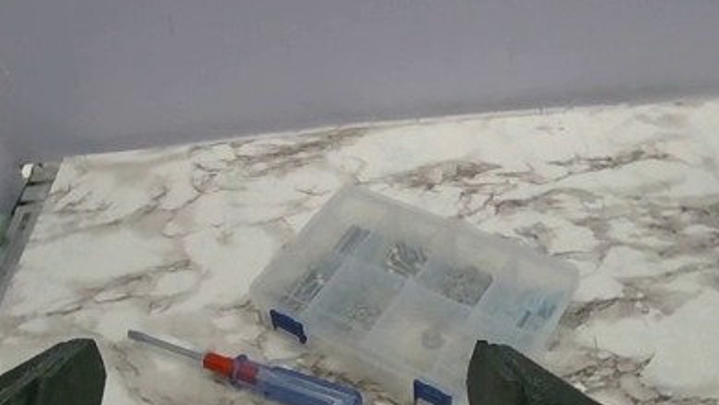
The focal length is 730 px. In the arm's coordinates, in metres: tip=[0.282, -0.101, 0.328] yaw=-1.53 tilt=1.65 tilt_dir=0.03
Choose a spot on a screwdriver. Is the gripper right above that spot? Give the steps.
Screwdriver: pixel (287, 387)
Where the gripper would land: below the picture
Gap right in the picture ≈ -0.051 m
Gap up in the picture ≈ 0.201 m
Picture right, in the arm's axes = (cos(yaw), sin(yaw)) = (cos(-1.53), sin(-1.53)) = (0.041, -0.999)
Picture up, in the arm's axes = (-sin(yaw), cos(yaw)) = (0.999, 0.041)
Move = gap right · picture right + gap up · picture up = -0.051 · (0.041, -0.999) + 0.201 · (0.999, 0.041) = (0.199, 0.059) m
Goal = tip + move = (0.282, -0.101) + (0.199, 0.059) = (0.481, -0.042) m
Length of the move = √(0.199² + 0.059²) = 0.208 m
Lined up (within 0.02 m)? 0.208 ≥ 0.02, so no
